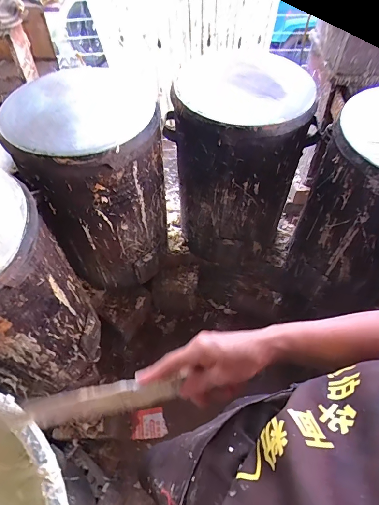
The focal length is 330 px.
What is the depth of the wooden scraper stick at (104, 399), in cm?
37.6
